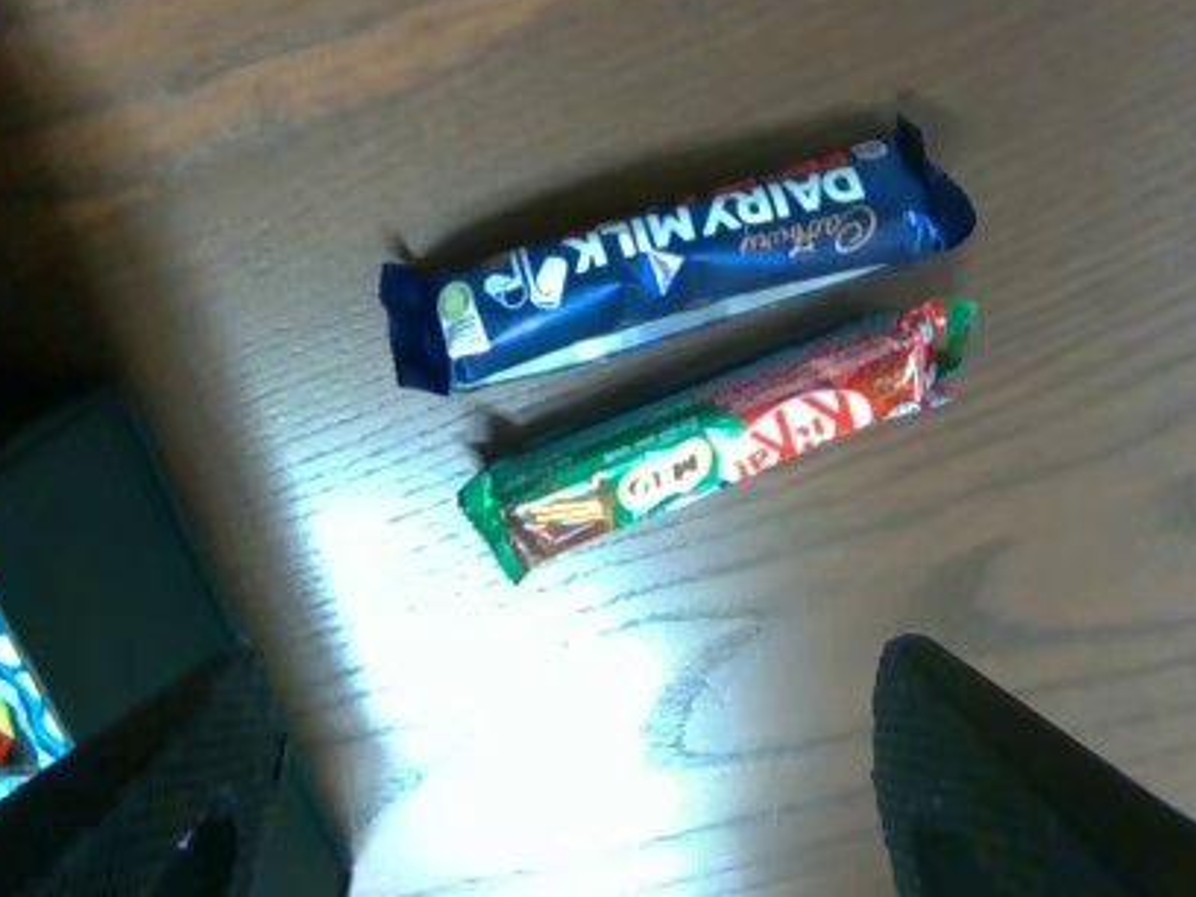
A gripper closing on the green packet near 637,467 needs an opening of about 2.6 centimeters.
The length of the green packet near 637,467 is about 13.9 centimeters.
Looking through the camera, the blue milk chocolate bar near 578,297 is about 23.2 centimeters away.
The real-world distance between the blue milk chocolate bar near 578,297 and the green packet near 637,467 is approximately 4.9 centimeters.
